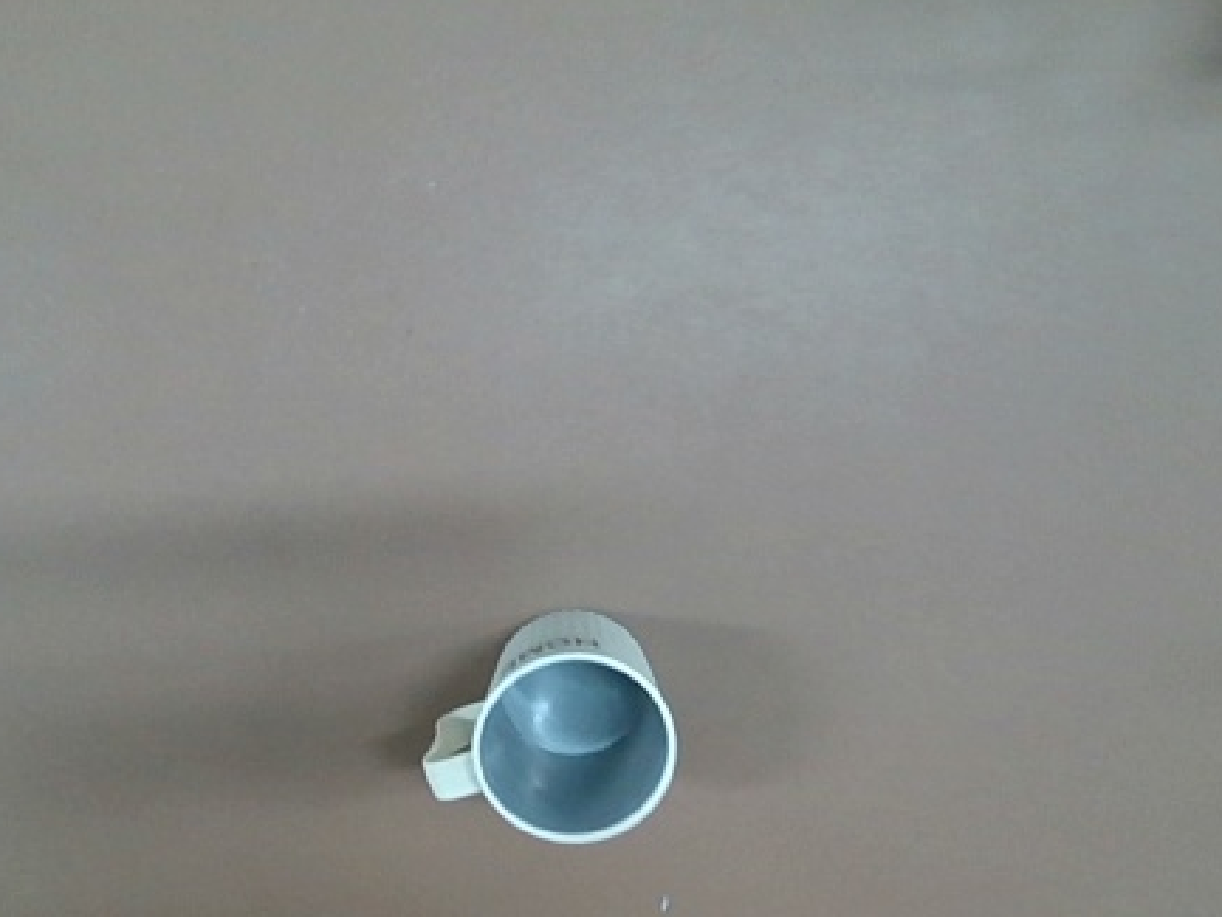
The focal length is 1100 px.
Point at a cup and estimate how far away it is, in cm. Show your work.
Location: (571, 743)
Endpoints: (524, 829), (606, 616)
Apparent size = sqrt((606 - 524)^2 + (829 - 616)^2) = 228 px
Actual size ≈ 10.7 cm
Depth = focal length * actual size / apparent size = 1100 * 10.7 / 228 = 51.6 cm
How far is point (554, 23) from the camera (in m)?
0.467
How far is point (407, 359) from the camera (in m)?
0.501
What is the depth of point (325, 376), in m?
0.503
